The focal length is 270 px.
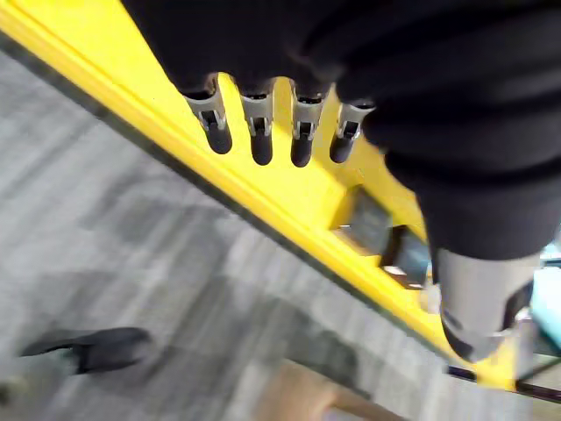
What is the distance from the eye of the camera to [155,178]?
623 mm

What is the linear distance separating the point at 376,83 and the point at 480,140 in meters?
0.034

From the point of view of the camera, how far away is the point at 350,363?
814 mm

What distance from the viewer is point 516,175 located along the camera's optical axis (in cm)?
8.4

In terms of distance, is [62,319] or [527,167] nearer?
[527,167]

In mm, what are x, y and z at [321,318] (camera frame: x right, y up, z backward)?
(98, -264, -786)

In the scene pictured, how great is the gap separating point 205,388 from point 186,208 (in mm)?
400

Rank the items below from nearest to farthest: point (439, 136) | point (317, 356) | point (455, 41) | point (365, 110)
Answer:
point (455, 41), point (439, 136), point (365, 110), point (317, 356)

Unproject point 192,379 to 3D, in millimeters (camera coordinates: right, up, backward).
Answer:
(-201, -325, -585)

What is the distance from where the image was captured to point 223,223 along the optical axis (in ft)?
2.228

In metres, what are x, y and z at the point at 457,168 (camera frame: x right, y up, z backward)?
(0.057, 0.019, -0.092)

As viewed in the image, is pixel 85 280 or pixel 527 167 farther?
pixel 85 280

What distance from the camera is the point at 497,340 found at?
7.14 inches

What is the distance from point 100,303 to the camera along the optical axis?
1.757 feet

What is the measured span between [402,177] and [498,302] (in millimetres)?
99

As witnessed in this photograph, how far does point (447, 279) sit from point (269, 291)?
0.583 metres

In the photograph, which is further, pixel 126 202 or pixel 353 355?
pixel 353 355

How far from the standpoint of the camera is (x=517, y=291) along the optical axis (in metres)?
0.140

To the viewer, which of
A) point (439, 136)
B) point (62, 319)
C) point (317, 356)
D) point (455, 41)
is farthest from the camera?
point (317, 356)

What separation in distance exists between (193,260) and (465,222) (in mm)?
594

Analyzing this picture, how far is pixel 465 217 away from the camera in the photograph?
10.8cm

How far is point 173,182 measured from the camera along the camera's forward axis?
0.647 meters
